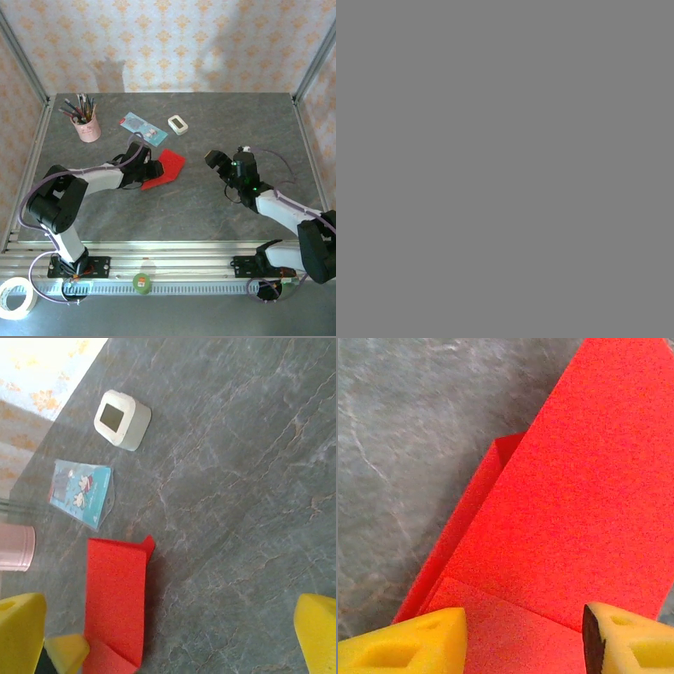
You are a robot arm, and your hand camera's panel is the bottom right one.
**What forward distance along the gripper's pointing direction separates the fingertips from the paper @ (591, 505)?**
I'd say 3 centimetres.

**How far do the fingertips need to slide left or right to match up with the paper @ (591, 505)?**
Estimate: 2 centimetres to the right.

